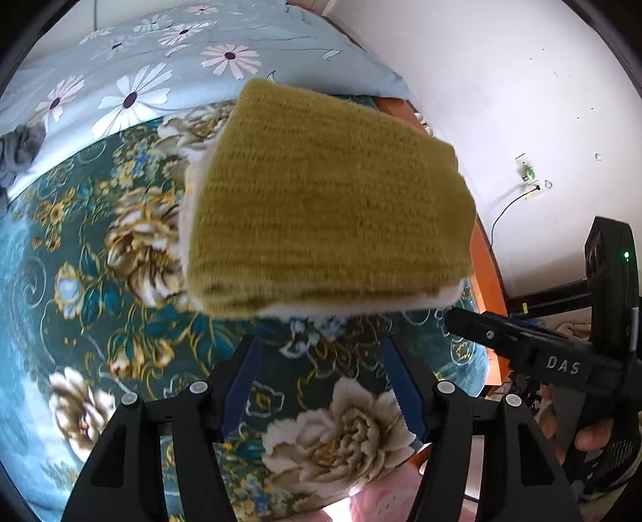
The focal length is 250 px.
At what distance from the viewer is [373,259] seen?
0.191 meters

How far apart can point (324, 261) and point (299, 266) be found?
19 millimetres

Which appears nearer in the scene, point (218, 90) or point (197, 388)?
point (197, 388)

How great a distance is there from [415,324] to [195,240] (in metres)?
0.380

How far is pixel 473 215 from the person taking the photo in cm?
24.0

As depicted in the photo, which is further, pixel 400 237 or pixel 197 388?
pixel 400 237

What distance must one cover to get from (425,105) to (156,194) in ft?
5.888

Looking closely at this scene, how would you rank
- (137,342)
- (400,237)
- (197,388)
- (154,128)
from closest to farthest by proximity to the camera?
(197,388)
(400,237)
(137,342)
(154,128)

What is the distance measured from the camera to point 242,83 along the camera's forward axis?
354 millimetres

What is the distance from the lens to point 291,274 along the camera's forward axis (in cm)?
16.8

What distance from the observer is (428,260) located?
0.694 feet

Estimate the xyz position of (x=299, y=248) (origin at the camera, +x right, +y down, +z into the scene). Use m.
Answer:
(-0.013, -0.018, 0.171)

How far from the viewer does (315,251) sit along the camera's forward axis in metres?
0.175

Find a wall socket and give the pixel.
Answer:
[527, 175]

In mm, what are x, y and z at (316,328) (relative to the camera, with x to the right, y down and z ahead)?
(-3, 76, 347)

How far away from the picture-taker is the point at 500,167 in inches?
42.65

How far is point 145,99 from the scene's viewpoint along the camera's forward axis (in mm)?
282

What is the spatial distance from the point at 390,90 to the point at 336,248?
1.922 ft
